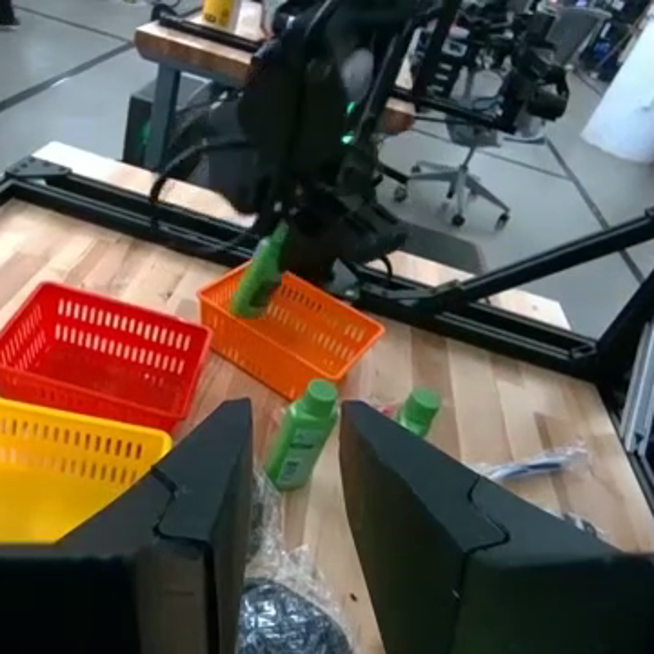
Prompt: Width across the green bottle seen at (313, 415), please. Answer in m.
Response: 0.034

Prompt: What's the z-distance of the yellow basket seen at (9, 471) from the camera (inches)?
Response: 15.9

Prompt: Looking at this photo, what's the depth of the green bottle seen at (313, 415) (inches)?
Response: 16.3

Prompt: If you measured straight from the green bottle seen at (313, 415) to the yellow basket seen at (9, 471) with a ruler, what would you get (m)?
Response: 0.214

